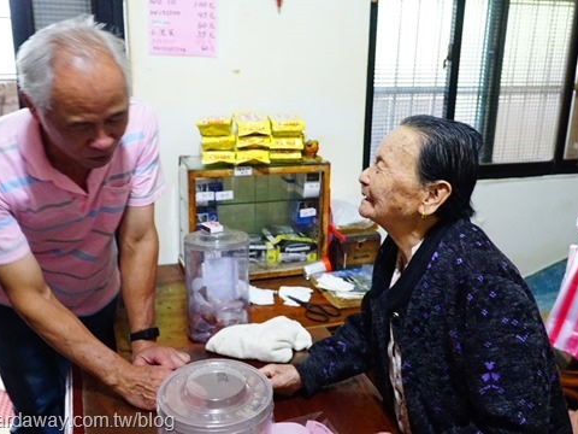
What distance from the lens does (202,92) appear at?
2104 mm

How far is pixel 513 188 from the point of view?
2776 millimetres

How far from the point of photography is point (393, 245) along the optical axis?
1.22 meters

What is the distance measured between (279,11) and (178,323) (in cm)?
125

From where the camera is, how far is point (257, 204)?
85.4 inches

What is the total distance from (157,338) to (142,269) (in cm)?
19

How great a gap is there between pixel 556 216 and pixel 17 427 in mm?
2661

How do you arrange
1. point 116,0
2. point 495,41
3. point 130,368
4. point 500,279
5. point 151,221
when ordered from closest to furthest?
point 500,279 < point 130,368 < point 151,221 < point 116,0 < point 495,41

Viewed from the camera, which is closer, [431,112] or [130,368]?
[130,368]

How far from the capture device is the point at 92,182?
1.33 meters

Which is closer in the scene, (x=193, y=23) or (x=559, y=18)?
(x=193, y=23)

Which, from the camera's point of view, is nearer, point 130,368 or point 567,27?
point 130,368

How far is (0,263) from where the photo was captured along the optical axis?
1.19 m

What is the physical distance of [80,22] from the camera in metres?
1.17

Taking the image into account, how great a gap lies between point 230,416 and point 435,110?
207 cm

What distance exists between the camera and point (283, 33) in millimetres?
2143

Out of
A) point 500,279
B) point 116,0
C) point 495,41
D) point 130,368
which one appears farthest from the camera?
point 495,41

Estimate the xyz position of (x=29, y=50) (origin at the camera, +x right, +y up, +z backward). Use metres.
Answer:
(-0.51, 0.33, -1.08)

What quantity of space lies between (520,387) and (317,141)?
144 centimetres

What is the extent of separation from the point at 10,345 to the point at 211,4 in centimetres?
132

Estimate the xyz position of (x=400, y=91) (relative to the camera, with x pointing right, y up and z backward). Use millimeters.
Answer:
(504, 570, -2482)

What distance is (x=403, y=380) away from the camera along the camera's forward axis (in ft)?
3.47

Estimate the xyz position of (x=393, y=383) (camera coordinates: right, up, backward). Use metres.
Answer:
(0.21, -0.34, -1.13)
